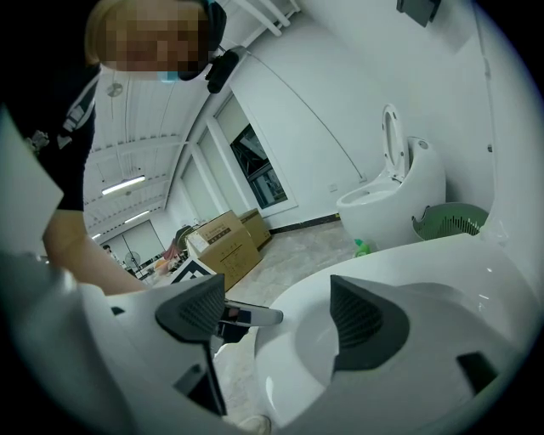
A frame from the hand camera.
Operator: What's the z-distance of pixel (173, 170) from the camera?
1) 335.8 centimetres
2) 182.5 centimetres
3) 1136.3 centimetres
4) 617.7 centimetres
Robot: 1) 335.8 centimetres
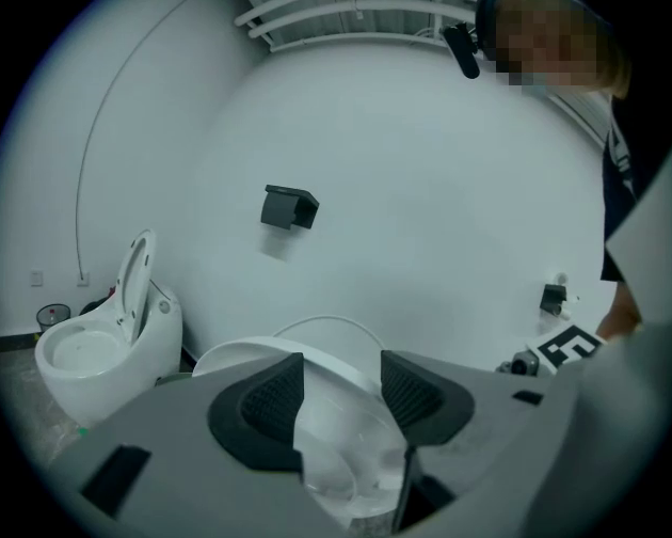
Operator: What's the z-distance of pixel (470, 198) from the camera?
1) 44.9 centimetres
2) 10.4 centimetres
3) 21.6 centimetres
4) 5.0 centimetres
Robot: 1) 44.9 centimetres
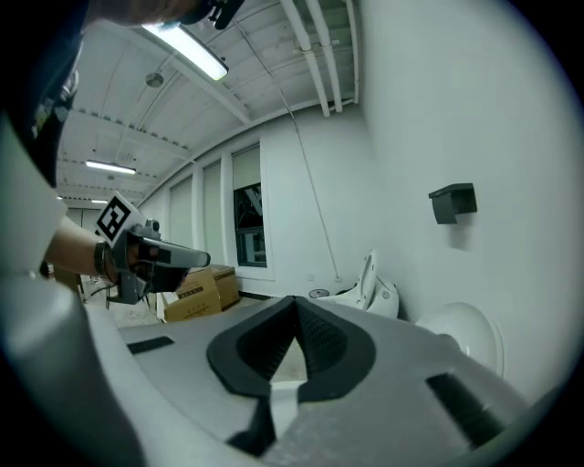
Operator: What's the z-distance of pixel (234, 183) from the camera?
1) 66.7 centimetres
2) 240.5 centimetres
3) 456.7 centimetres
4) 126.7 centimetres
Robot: 2) 240.5 centimetres
